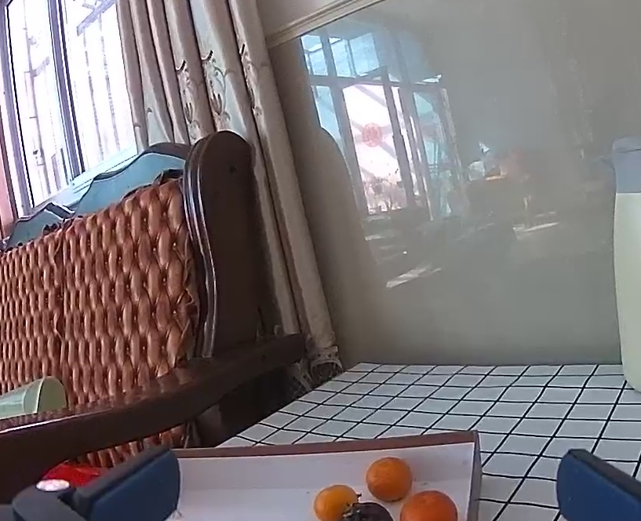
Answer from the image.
> Estimate the real-world distance between pixel 406,426 and pixel 306,70. (Unit: cm)
57.9
> Of pixel 259,151 and pixel 18,448, which lies nearer to the camera?
pixel 18,448
> Please tell me the depth of pixel 406,426 as seen from the camera. (Unit: cm)
62.4
> Which one is farther, camera-wise: pixel 85,60 or pixel 16,176?
pixel 16,176
> Work out which of pixel 559,89 and pixel 306,70 is closer to the camera.
pixel 559,89
> Kindly provide the distance between pixel 259,151 and pixel 16,176. (Unit: cm)
150.1
